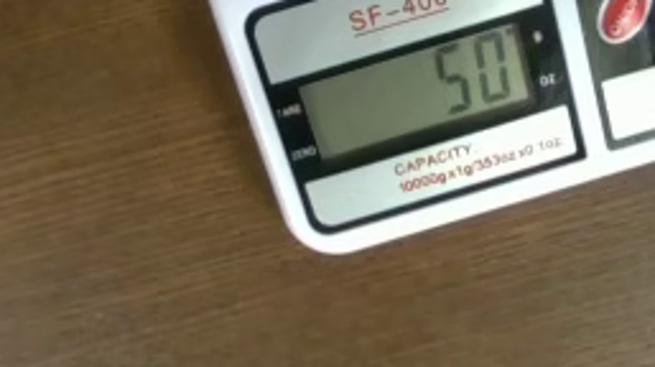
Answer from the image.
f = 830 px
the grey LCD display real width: 1.8cm
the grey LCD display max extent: 5.1cm
